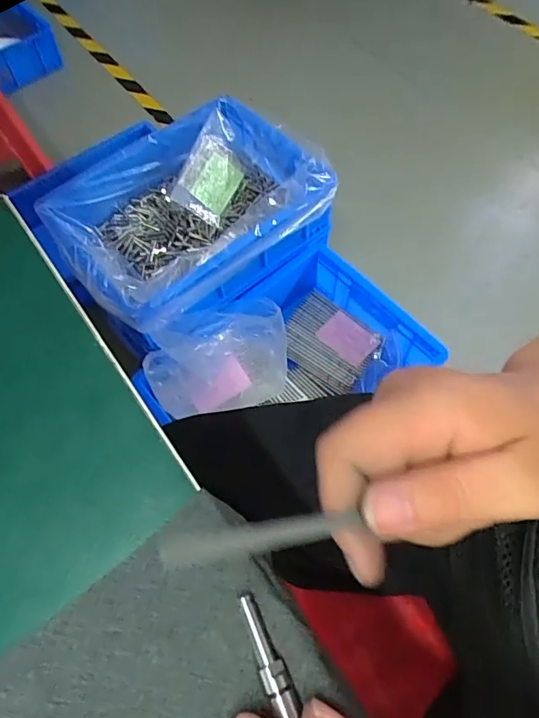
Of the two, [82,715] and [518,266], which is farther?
[518,266]

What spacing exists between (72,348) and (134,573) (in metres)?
0.69

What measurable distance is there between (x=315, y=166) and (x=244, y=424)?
1.576 ft

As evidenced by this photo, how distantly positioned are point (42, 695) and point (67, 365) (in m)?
0.70

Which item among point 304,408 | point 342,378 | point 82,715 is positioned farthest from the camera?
point 342,378

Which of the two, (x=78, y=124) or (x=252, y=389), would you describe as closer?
(x=252, y=389)

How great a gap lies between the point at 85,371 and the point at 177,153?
0.40 m

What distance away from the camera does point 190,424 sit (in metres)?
0.48

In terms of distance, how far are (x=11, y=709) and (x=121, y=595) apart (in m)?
0.04

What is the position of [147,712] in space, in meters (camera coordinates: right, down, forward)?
(-0.036, 0.104, 0.150)

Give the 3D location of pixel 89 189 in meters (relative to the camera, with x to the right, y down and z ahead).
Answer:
(-0.287, -0.269, 0.811)

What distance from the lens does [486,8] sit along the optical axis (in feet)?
4.62

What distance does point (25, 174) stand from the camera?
1.10 meters

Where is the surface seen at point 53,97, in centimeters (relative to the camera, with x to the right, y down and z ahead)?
(-57.4, -69.7, 135.6)

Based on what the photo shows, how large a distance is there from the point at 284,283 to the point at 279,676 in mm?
786

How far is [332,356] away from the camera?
85.4cm

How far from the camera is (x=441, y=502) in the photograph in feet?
0.51

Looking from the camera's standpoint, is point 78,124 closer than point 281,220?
No

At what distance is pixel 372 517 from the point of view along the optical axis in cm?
15.8

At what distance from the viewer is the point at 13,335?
76.3cm

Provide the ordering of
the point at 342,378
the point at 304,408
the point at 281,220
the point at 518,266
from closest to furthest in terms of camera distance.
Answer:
1. the point at 304,408
2. the point at 281,220
3. the point at 342,378
4. the point at 518,266

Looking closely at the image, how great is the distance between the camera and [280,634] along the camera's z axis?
15.8 centimetres

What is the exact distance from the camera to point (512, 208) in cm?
120.8
